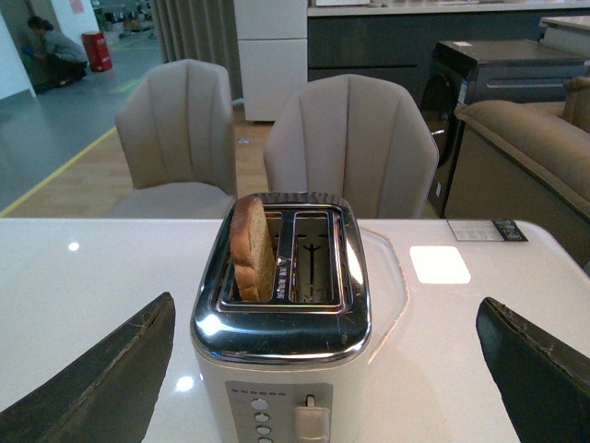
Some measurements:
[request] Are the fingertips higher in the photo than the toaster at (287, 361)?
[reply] Yes.
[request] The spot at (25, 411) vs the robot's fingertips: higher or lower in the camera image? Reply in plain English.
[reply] In the camera image, the spot at (25, 411) appears lower than the robot's fingertips.
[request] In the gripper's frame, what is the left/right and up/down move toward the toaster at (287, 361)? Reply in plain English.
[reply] To center the toaster at (287, 361) on the tool axis, the gripper moves 14 millimetres left and 149 millimetres down.
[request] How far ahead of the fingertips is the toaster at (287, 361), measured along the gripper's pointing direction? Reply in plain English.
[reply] Along the gripper's pointing direction, the toaster at (287, 361) lies ahead of the fingertips by 105 millimetres.
